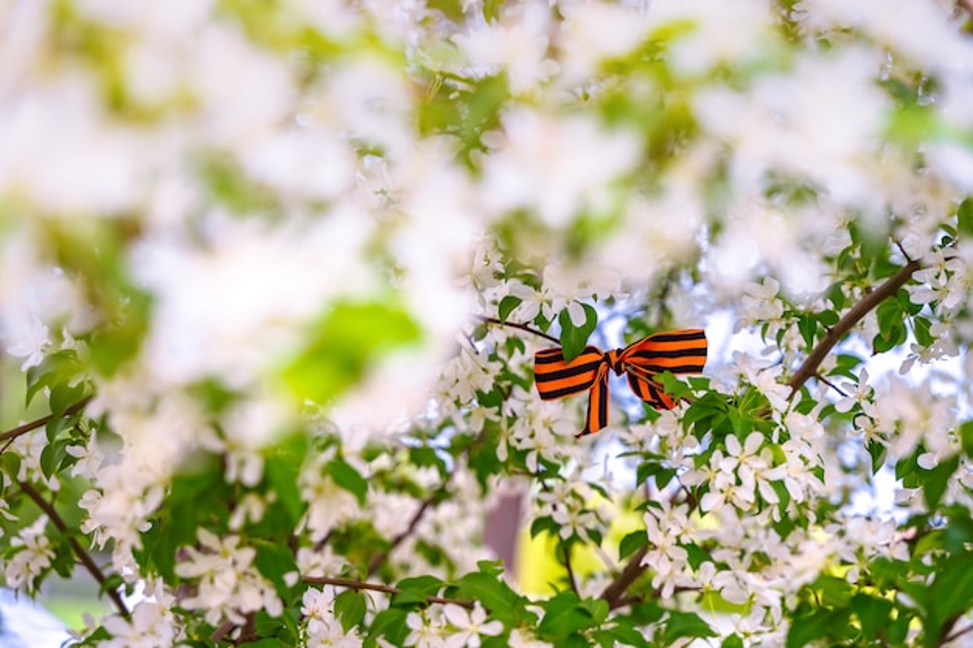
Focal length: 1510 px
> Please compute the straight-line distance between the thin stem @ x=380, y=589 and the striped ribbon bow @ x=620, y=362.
8.9 inches
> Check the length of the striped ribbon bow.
4.5 inches
